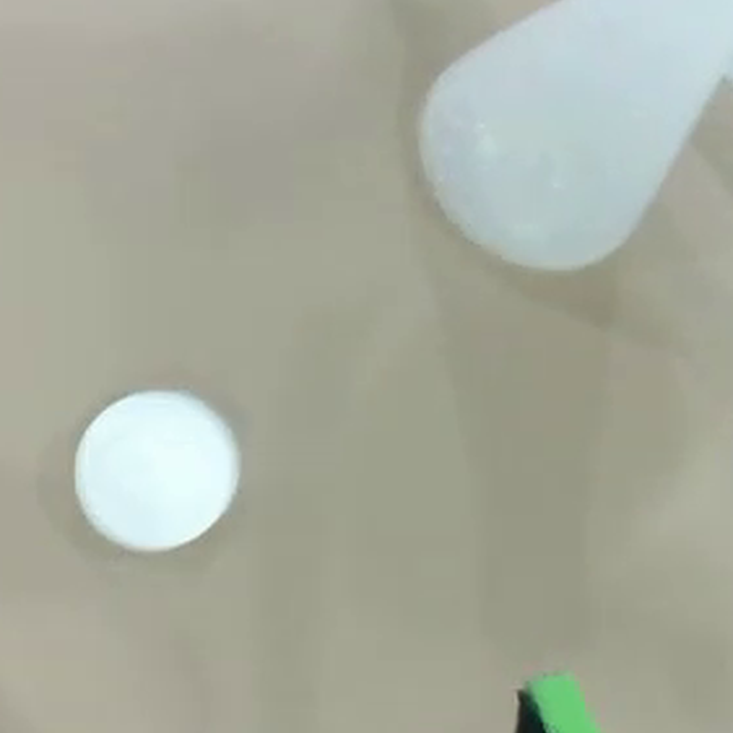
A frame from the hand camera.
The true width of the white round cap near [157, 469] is 2.1 inches.
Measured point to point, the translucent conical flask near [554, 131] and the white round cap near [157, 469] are 7.5 inches apart.
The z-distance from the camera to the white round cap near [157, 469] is 12.4 inches.
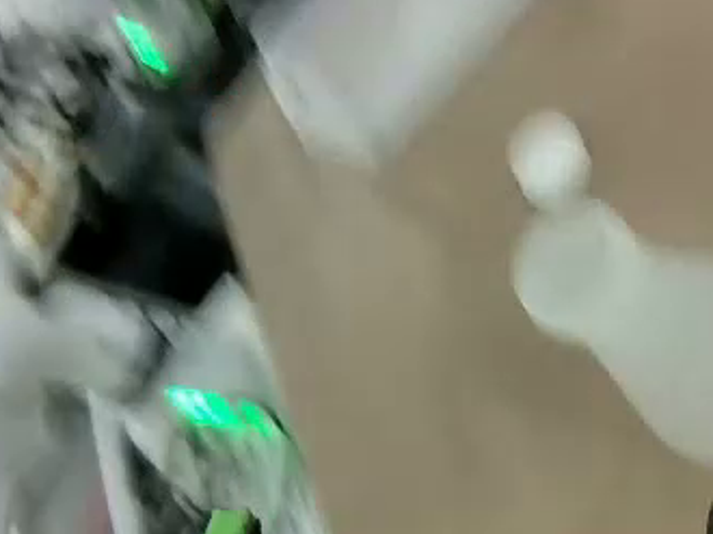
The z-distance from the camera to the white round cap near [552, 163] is 20.3 inches.
